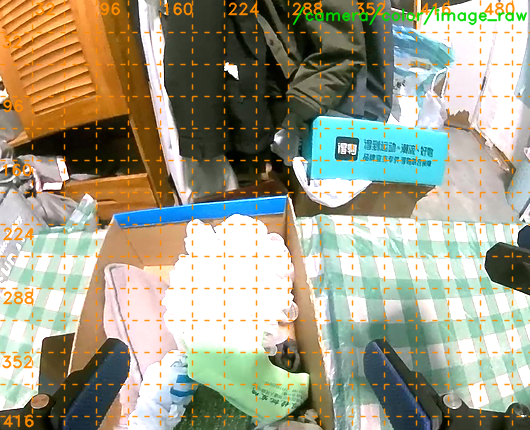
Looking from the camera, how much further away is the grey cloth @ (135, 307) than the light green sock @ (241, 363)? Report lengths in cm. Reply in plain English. Compared with the light green sock @ (241, 363), the grey cloth @ (135, 307) is farther from the lens by 7 cm.
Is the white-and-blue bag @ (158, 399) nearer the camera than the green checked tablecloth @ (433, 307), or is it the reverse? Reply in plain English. Of the white-and-blue bag @ (158, 399) and the green checked tablecloth @ (433, 307), the camera is closer to the white-and-blue bag.
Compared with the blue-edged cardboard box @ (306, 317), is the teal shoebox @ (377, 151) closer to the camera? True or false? False
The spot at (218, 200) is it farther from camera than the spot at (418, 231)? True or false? True
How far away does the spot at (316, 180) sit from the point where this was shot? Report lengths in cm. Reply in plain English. The spot at (316, 180) has a depth from the camera of 60 cm.
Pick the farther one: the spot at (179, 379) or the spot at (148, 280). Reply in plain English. Seen from the camera, of the spot at (179, 379) and the spot at (148, 280) the further one is the spot at (148, 280).
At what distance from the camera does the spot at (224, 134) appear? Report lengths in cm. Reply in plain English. The camera sees the spot at (224, 134) at a depth of 61 cm.
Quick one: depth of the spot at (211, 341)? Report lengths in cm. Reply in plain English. The range from the camera to the spot at (211, 341) is 21 cm.
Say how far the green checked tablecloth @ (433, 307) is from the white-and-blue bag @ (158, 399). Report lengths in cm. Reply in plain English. Measured in 3D, the distance from the green checked tablecloth @ (433, 307) to the white-and-blue bag @ (158, 399) is 37 cm.
